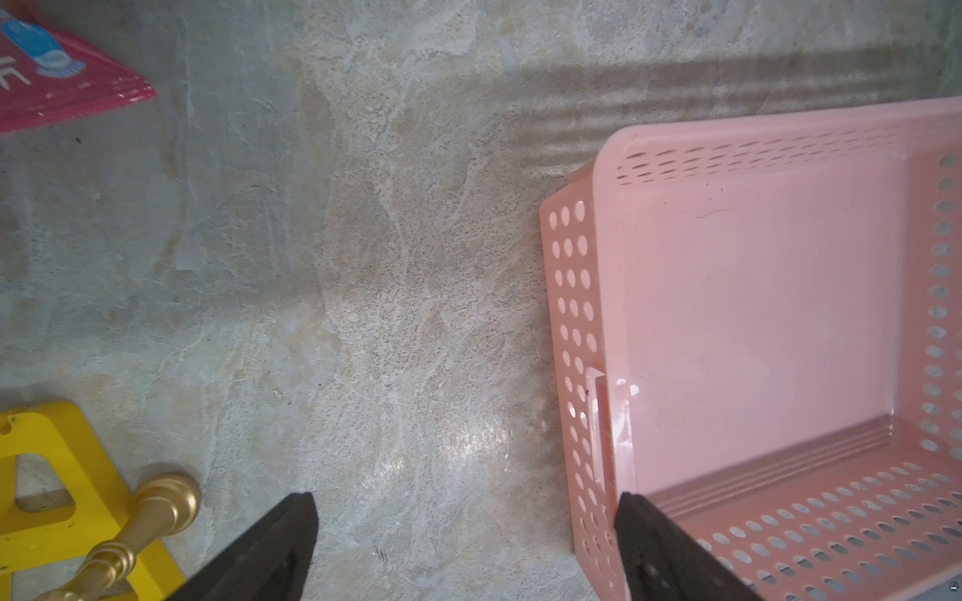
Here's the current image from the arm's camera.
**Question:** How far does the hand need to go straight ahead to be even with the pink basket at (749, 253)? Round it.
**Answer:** 17 cm.

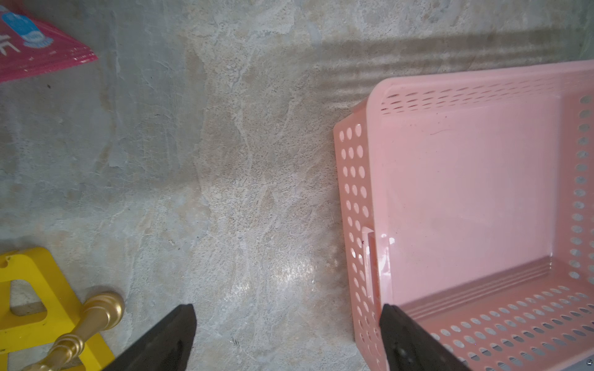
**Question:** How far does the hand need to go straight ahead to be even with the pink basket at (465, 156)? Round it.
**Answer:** 17 cm.

